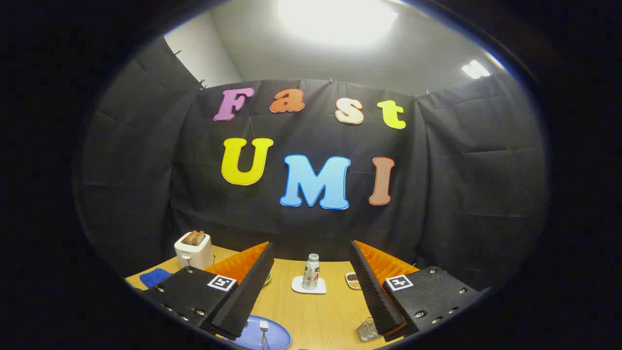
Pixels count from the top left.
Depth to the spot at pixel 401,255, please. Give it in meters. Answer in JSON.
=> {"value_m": 0.505}
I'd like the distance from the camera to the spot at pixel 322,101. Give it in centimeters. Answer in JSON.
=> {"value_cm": 55.3}
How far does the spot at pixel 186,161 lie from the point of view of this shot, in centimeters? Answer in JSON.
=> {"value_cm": 50.8}
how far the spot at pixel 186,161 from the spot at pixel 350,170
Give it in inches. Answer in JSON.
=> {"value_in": 27.1}
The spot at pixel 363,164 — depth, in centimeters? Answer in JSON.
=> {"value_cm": 54.1}
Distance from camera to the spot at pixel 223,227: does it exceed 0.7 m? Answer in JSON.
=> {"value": false}
